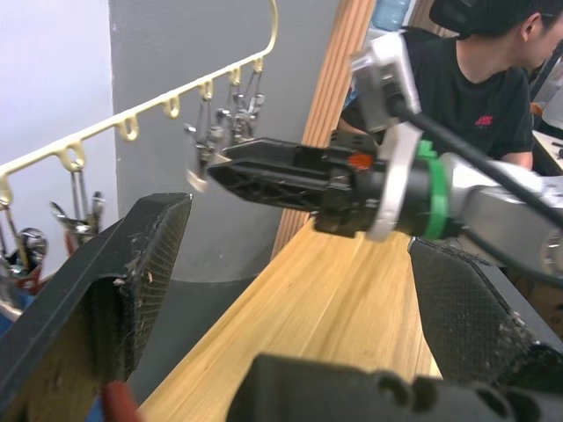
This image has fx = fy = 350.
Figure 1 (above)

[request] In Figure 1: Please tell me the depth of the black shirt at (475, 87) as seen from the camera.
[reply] Approx. 0.886 m
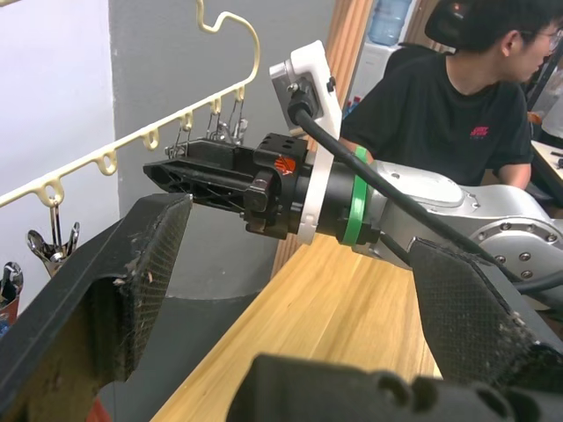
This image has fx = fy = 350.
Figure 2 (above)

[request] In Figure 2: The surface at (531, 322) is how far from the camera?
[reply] Approx. 0.065 m
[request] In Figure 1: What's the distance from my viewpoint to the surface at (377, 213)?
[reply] Approx. 0.203 m
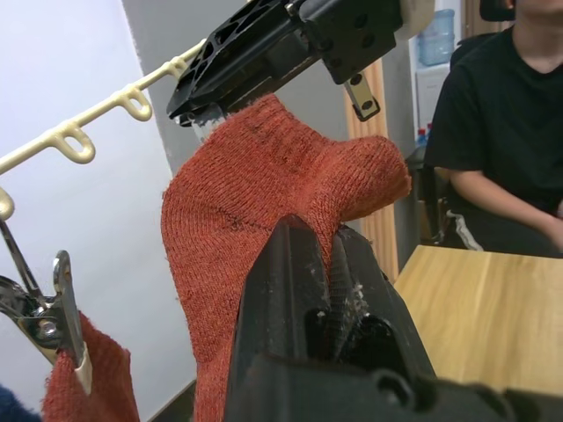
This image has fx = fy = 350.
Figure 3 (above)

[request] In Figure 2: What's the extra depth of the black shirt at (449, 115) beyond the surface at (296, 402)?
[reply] Approx. 0.848 m
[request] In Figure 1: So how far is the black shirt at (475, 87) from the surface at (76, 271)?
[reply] Approx. 1.037 m
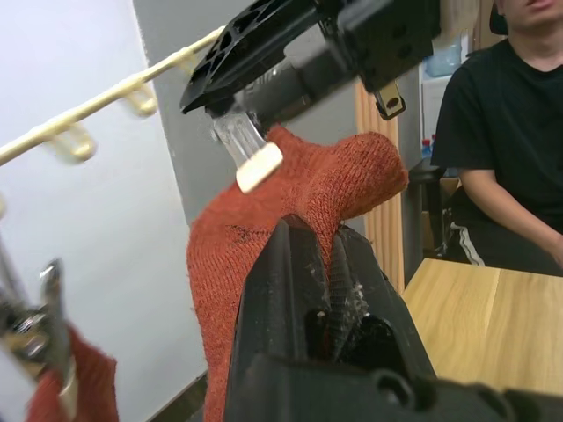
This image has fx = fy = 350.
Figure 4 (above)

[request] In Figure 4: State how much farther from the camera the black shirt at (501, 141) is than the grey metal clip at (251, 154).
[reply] Approx. 0.696 m
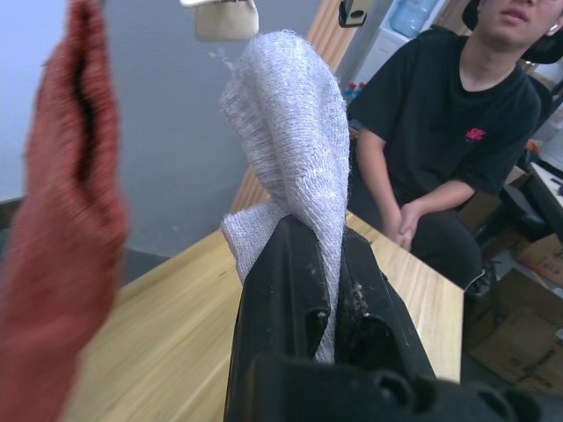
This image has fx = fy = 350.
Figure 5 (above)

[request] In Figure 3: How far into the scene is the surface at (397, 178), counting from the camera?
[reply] Approx. 0.090 m
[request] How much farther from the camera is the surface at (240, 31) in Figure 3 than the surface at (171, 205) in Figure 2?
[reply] 0.041 m
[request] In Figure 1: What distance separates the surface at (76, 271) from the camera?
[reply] Approx. 0.062 m
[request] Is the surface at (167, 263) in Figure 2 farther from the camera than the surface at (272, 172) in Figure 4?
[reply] No
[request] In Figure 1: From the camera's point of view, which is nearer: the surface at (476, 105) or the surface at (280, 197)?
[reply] The surface at (280, 197)
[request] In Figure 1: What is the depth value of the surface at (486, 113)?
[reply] Approx. 0.900 m
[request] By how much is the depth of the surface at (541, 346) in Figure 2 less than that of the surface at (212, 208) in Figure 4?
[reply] 0.066 m
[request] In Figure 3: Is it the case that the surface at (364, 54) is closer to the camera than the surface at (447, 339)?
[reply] Yes
